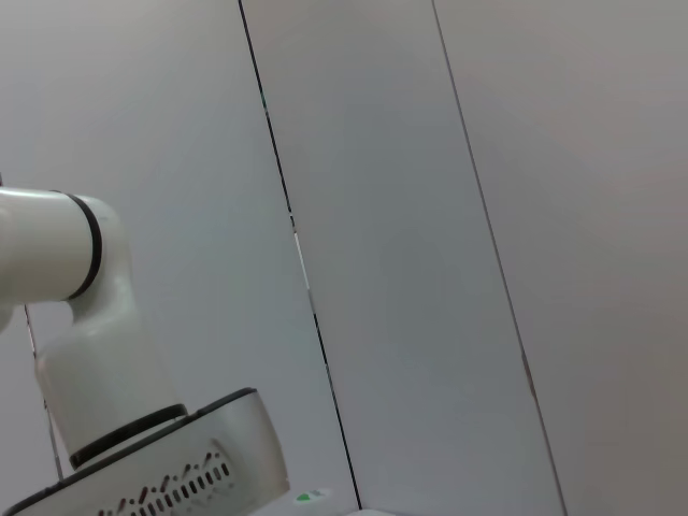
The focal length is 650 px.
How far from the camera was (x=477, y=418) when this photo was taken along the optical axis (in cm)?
79.6

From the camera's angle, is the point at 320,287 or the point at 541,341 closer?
the point at 541,341

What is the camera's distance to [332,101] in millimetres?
937

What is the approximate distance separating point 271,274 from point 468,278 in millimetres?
364

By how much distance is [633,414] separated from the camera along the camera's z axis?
0.63 metres

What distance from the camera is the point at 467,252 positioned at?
77.4 cm

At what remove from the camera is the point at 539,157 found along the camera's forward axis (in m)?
0.68

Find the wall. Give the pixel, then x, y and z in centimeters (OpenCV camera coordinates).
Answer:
(431,215), at (10.1, -5.5, 81.2)

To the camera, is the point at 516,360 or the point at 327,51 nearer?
the point at 516,360

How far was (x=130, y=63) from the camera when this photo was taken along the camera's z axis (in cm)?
97.6

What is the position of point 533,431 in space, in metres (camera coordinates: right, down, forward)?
(0.203, 0.191, 0.728)

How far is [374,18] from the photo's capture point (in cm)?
84.2

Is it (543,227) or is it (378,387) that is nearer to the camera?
(543,227)

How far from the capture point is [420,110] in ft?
2.63

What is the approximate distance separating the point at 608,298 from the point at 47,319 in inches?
26.92

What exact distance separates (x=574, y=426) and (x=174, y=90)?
28.96 inches

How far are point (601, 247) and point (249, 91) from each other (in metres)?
0.65

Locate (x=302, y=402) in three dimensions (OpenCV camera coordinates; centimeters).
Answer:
(-7.5, 22.3, 101.3)
